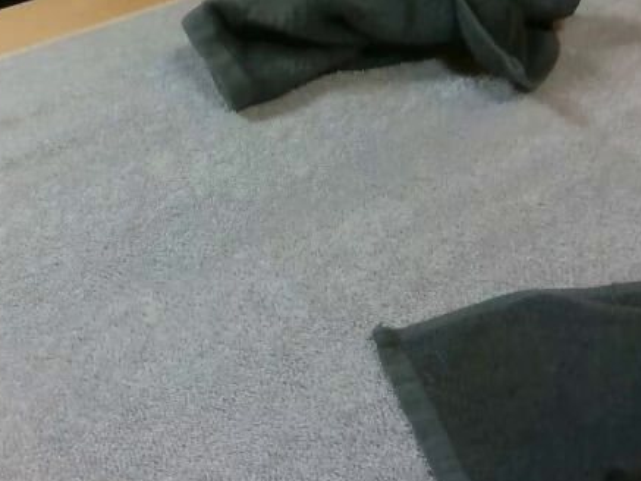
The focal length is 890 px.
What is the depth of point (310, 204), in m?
0.52
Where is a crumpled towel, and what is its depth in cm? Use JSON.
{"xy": [380, 18], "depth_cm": 57.6}
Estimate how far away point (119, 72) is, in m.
0.59
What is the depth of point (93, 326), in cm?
45.4
